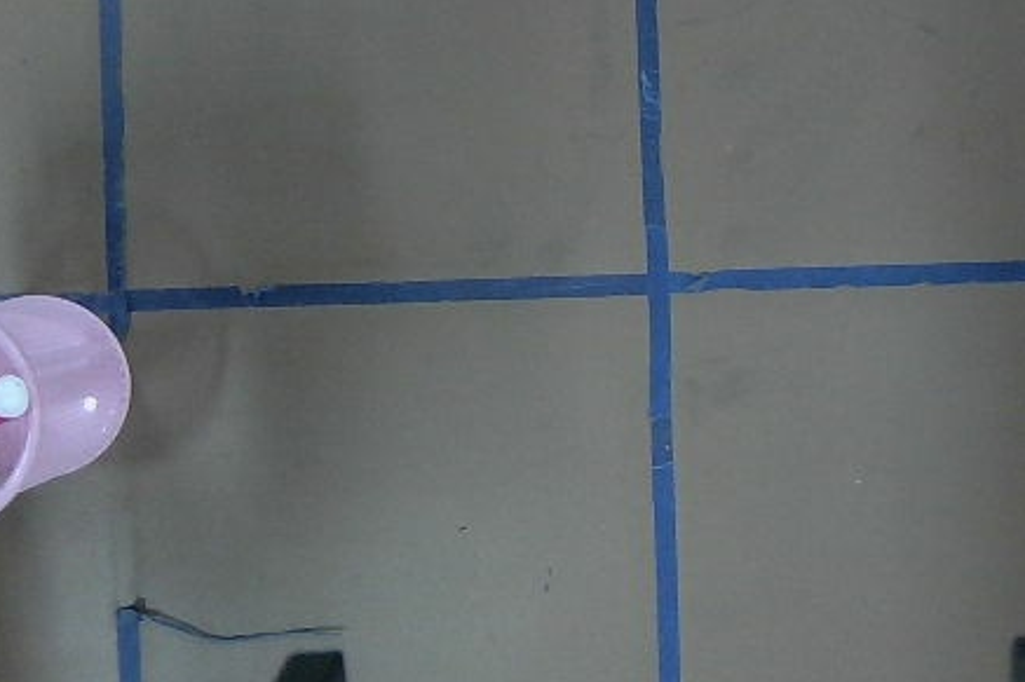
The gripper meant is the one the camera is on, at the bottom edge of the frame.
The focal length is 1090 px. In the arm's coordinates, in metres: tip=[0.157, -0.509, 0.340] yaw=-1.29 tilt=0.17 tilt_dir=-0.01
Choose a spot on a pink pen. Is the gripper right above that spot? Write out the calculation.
Pink pen: pixel (1, 404)
Spot straight below the gripper: (592, 448)
Gap right in the image ≈ -0.204 m
Gap up in the image ≈ 0.032 m
Image right, in the arm's axes = (cos(yaw), sin(yaw)) = (cos(-1.29), sin(-1.29)) = (0.277, -0.961)
Image up, in the arm's axes = (-sin(yaw), cos(yaw)) = (0.961, 0.277)
Move = gap right · image right + gap up · image up = -0.204 · (0.277, -0.961) + 0.032 · (0.961, 0.277) = (-0.026, 0.205) m
Goal = tip + move = (0.157, -0.509) + (-0.026, 0.205) = (0.131, -0.304) m
Distance to move = √((-0.026)² + 0.205²) = 0.207 m
Lined up (within 0.02 m)? 0.207 ≥ 0.02, so no
